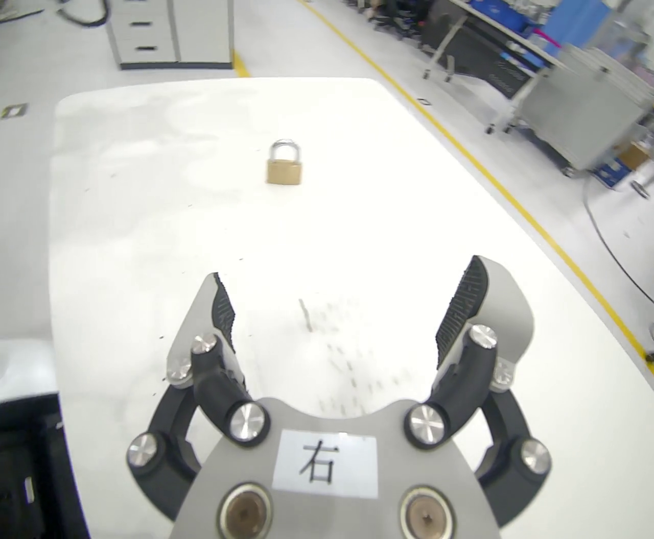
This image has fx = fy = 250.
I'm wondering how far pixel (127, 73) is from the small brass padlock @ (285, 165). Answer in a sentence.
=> distance from the small brass padlock @ (285, 165) to pixel (127, 73) is roughly 212 cm
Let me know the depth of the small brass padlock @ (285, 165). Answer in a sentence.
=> The camera sees the small brass padlock @ (285, 165) at a depth of 30 cm.
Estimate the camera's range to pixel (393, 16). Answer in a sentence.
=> The z-distance from the camera to pixel (393, 16) is 339 cm.
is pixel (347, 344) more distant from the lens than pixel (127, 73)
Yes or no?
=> No
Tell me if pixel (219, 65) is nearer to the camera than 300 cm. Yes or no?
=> Yes
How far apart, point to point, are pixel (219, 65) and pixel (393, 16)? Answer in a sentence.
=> Between pixel (219, 65) and pixel (393, 16), the distance is 321 cm.
